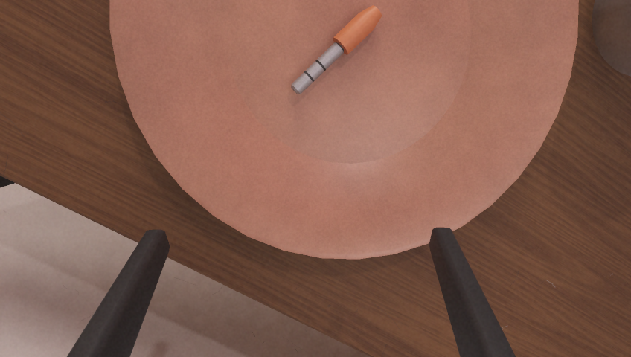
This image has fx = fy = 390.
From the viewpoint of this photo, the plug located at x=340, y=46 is 7 in away.
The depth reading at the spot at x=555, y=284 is 9 in.
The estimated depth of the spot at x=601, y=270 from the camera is 9 in.
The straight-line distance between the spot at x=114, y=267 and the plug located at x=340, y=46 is 12 in.
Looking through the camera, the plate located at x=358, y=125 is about 8 in away.
